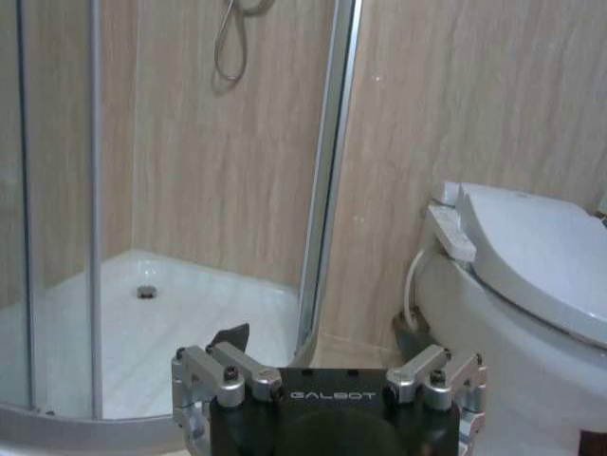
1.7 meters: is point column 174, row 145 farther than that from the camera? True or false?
false
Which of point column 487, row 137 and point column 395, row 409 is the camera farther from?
Point column 487, row 137 sits farther back.
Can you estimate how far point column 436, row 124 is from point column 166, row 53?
roughly 1.11 meters
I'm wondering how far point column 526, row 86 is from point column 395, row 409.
approx 1.40 meters
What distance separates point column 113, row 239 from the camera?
Looks like 1.25 meters.
